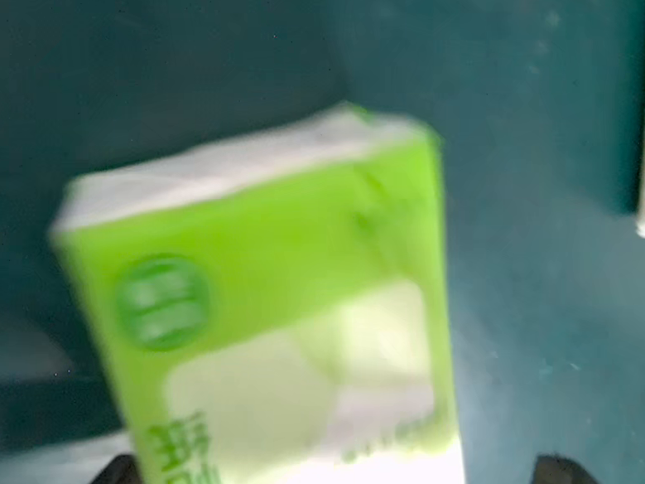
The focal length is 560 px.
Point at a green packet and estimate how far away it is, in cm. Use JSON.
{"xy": [251, 256], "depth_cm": 7.1}
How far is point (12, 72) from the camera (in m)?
0.081
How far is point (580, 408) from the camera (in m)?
0.150
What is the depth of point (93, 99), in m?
0.086
